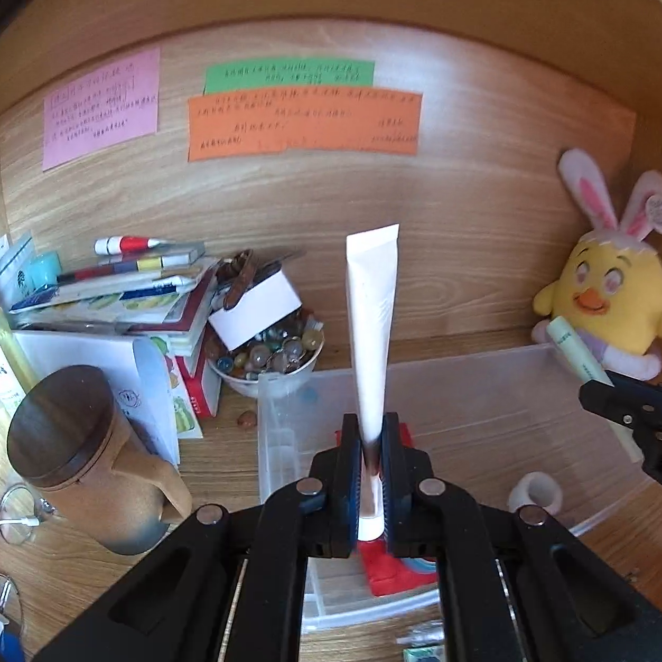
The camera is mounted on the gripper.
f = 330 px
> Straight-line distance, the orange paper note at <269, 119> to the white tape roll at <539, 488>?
About 36.9 cm.
